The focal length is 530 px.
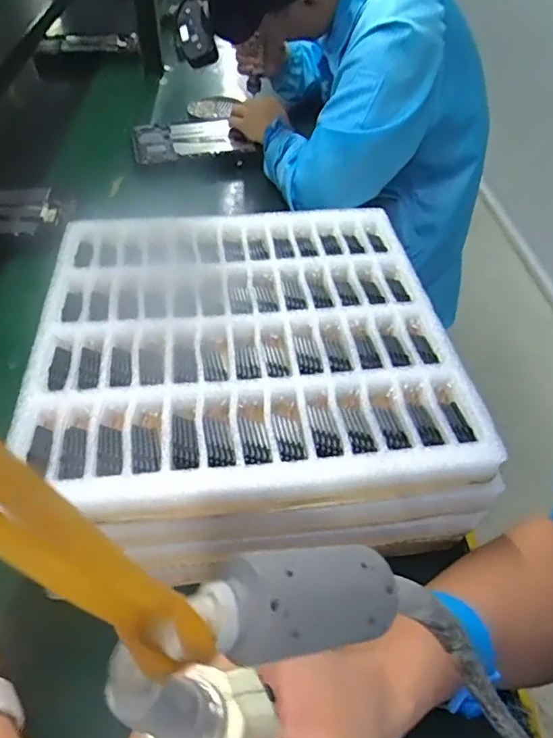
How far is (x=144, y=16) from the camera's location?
42.25 inches

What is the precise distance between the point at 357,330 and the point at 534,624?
0.826ft

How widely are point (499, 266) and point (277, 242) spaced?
1.101 metres

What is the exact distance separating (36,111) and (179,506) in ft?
4.298

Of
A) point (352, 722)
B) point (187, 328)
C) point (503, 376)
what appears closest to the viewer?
point (352, 722)

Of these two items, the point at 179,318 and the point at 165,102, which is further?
the point at 165,102

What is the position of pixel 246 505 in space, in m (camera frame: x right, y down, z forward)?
(-0.020, 0.092, 0.358)

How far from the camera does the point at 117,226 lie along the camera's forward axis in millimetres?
555

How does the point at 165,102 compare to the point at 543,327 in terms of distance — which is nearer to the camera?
the point at 165,102

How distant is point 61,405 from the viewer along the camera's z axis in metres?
0.391

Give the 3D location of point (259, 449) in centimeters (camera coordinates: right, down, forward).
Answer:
(-1.2, 5.7, 36.9)

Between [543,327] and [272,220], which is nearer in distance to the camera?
[272,220]

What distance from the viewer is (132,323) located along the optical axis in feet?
1.492

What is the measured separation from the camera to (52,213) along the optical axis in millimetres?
758

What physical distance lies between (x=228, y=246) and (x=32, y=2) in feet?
7.951

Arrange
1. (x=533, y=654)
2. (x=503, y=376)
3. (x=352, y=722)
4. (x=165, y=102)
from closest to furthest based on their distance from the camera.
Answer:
(x=352, y=722) < (x=533, y=654) < (x=165, y=102) < (x=503, y=376)

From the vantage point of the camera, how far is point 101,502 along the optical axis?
34.0 centimetres

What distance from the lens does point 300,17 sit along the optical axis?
28.53 inches

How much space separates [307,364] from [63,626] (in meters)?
0.304

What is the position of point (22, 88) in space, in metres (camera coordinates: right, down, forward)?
(-0.604, -0.666, 1.261)

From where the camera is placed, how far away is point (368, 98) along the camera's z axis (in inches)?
28.29

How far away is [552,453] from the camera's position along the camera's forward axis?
5.492ft

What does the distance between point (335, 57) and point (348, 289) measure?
54.1 cm
